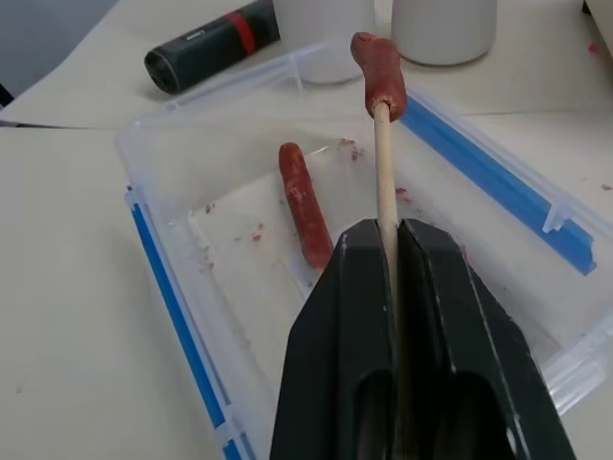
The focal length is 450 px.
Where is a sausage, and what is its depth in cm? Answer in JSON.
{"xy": [316, 241], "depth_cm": 22.9}
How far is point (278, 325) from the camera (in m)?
0.216
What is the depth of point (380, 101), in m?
0.127
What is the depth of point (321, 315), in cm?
6.7
